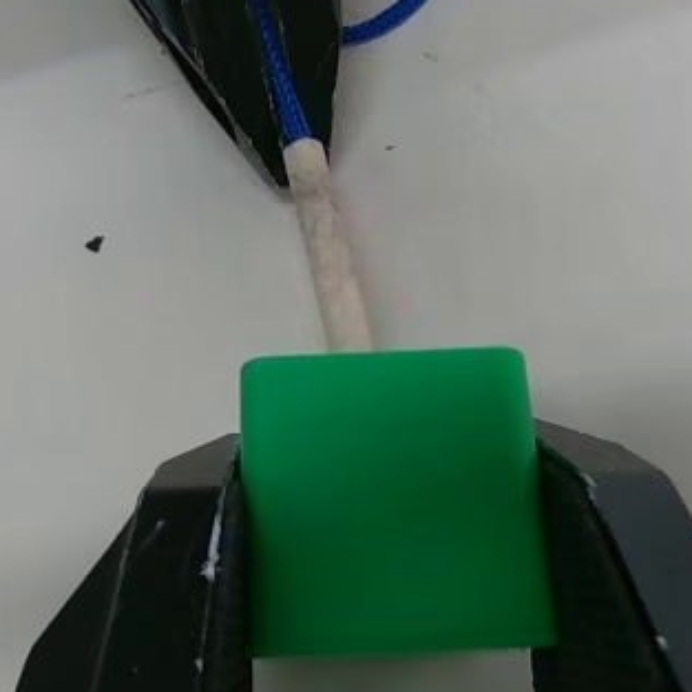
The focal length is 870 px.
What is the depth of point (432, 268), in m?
0.11
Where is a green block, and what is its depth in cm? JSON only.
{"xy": [396, 498], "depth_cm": 8.0}
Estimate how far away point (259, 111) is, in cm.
11.1
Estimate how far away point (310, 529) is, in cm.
8.0
